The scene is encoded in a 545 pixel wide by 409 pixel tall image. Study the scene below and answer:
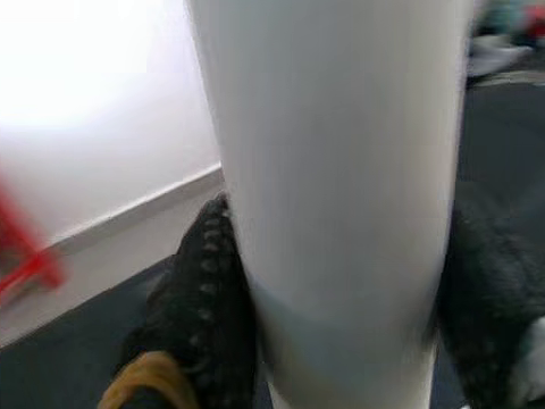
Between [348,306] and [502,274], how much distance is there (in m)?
0.02

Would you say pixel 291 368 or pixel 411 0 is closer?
pixel 411 0

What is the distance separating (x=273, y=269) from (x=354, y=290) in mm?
12

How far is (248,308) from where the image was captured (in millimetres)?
76

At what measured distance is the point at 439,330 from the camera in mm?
79

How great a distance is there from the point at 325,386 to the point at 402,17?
0.06 metres

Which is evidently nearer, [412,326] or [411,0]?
[411,0]

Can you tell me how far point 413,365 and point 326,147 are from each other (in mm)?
44

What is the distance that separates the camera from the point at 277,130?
54mm

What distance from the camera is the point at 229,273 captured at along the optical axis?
7.0 cm

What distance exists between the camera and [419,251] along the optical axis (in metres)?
0.06

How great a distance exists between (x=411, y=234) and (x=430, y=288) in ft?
0.04

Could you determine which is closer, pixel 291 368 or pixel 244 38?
pixel 244 38

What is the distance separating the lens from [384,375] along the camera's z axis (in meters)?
0.07

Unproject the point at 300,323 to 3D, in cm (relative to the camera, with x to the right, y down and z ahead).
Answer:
(0.4, 1.7, 6.8)

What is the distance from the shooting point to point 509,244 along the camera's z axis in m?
0.07

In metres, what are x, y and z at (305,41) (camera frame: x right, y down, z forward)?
(0.004, -0.018, 0.051)

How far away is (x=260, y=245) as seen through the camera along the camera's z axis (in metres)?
0.06

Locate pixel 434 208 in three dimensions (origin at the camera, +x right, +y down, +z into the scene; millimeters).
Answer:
(21, 1, 60)

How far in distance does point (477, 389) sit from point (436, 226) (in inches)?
0.94

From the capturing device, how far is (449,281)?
0.232 ft
